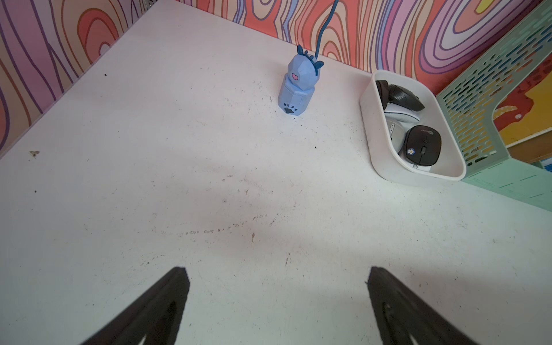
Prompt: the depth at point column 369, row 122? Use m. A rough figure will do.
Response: 0.40 metres

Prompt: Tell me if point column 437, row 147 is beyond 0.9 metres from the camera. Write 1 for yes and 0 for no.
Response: 0

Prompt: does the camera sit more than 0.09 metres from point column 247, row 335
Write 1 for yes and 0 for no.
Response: 1

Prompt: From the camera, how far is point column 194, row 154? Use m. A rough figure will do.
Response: 0.30 metres

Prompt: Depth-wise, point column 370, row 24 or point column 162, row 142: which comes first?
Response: point column 162, row 142

